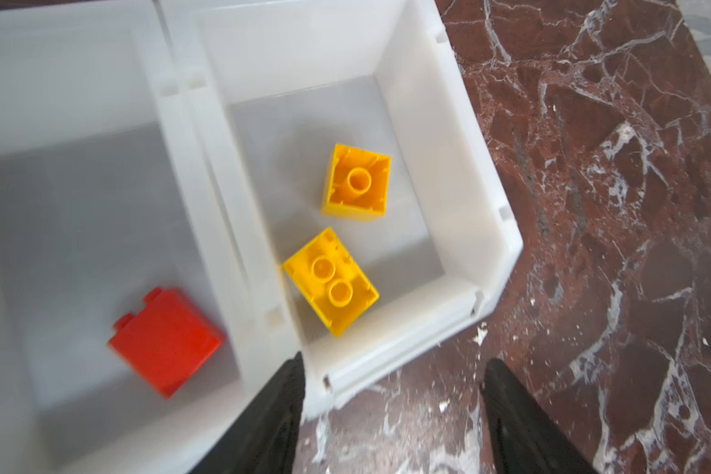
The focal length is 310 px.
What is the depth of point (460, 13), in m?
0.26
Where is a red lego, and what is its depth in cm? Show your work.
Position in the image: (167, 339)
Opposite edges: (139, 313), (196, 370)
Size in pixels = sqrt((196 - 139)^2 + (370 - 313)^2) = 81 px
Real size ≈ 3.8 cm
Depth = focal length * real size / size in pixels = 310 * 3.8 / 81 = 14.5 cm
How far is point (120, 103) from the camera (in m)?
0.15
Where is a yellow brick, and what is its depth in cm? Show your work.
Position in the image: (326, 274)
Opposite edges: (305, 245), (357, 317)
Size in pixels = sqrt((357 - 305)^2 + (317 - 245)^2) = 89 px
Real size ≈ 4.7 cm
Depth = focal length * real size / size in pixels = 310 * 4.7 / 89 = 16.4 cm
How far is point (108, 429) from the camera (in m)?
0.15
